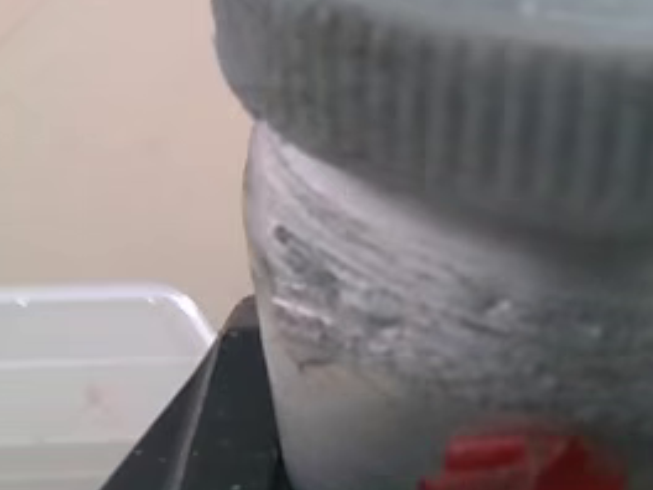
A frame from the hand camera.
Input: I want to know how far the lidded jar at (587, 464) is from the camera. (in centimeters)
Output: 5.4 centimeters
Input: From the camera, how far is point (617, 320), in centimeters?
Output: 5.2 centimeters
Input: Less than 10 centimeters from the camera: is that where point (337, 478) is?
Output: yes
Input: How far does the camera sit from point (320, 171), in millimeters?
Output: 56 millimeters
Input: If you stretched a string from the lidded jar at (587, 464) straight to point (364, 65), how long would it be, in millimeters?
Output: 25 millimeters
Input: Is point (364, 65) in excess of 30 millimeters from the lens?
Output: yes
